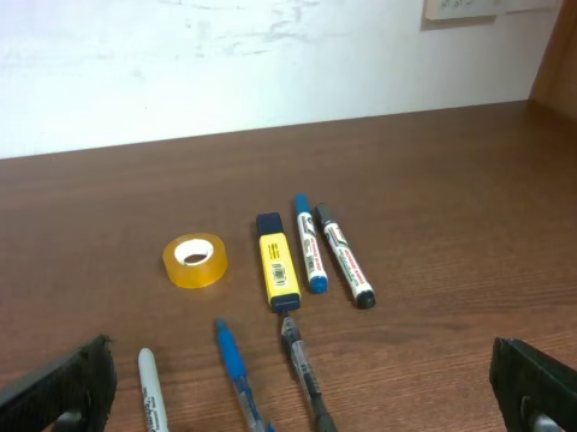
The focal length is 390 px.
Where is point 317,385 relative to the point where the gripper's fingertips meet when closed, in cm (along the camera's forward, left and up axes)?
(16.2, -1.5, -7.8)

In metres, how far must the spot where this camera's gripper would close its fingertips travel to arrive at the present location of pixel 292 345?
0.190

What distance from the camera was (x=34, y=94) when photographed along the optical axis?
21.06 inches

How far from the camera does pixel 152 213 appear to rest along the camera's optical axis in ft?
1.441

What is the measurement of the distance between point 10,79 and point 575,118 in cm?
81.4

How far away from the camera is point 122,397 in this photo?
0.261m

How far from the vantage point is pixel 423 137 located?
1.829ft

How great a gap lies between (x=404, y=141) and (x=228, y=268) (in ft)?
1.084

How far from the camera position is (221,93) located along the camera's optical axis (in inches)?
22.61

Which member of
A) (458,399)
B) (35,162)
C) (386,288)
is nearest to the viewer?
(458,399)

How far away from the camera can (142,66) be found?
1.762 feet

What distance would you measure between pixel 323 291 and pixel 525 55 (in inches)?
22.35

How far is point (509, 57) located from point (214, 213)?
0.539 m

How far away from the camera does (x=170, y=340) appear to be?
0.297 metres

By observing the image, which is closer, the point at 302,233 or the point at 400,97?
the point at 302,233

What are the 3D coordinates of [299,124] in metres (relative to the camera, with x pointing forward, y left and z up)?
(0.618, -0.019, 0.146)

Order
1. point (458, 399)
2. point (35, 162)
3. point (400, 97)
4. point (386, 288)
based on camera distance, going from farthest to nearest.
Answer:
point (400, 97) → point (35, 162) → point (386, 288) → point (458, 399)

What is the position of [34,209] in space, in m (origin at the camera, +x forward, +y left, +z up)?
(0.458, 0.291, 0.008)

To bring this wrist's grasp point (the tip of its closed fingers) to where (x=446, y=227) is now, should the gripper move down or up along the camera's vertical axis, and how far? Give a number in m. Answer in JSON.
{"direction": "up", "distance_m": 0.023}

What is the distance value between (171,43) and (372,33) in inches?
11.12

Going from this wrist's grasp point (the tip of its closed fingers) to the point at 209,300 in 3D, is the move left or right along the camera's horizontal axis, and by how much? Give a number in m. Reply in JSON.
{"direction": "left", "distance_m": 0.069}

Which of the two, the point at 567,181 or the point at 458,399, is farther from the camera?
the point at 567,181

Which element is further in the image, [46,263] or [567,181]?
[567,181]

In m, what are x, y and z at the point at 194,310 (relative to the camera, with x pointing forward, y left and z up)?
(0.319, 0.076, -0.076)

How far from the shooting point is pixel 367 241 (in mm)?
375

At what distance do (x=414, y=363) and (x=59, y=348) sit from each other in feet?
0.851

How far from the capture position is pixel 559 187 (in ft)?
1.416
